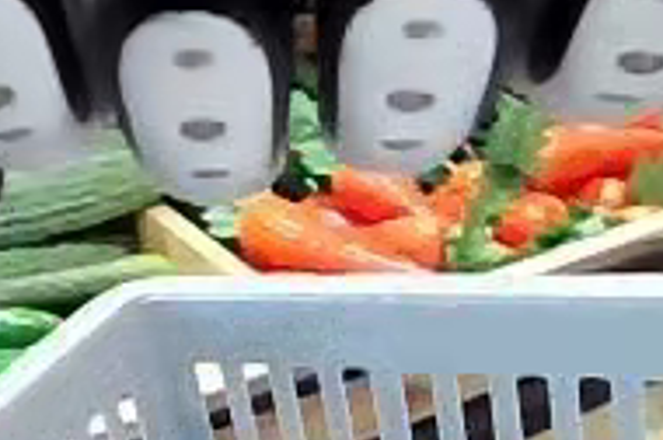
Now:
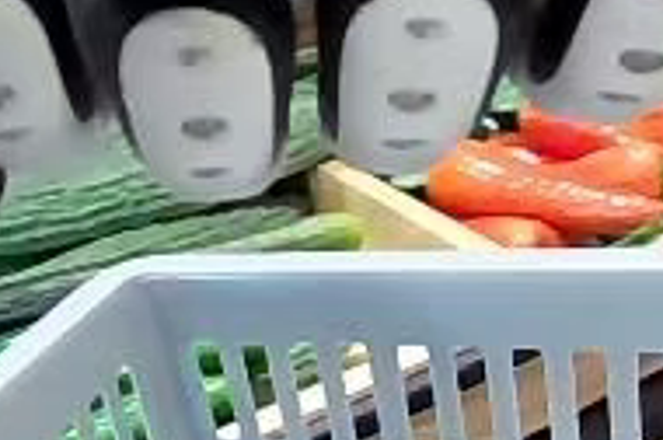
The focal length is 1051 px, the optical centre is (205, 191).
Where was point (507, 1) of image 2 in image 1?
on the gripper
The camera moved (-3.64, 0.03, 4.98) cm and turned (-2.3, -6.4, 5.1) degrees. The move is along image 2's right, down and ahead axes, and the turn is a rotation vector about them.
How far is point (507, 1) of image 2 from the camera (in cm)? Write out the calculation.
Same point in image 1: it moves with the camera, so can't triangulate
Estimated depth ≈ 7.5 cm
